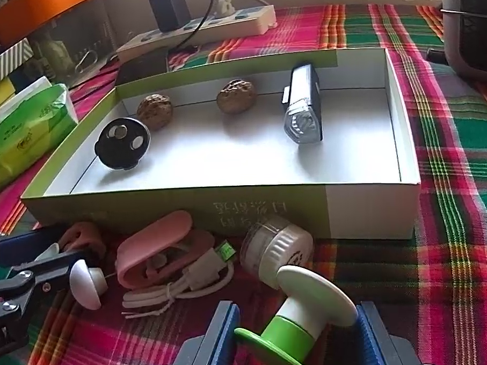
I'm trying to figure out if the pink holder near (x=135, y=272) or the box near (x=231, y=170) is closer to the camera. Which?
Options: the pink holder | the box
Answer: the pink holder
Work out how far the black disc is from the camera's viewpoint.
Options: 3.8 inches | 18.2 inches | 8.3 inches
Answer: 8.3 inches
Is the pink holder near (x=135, y=272) more than 2 inches wide, edge to edge?
Options: Yes | No
Answer: No
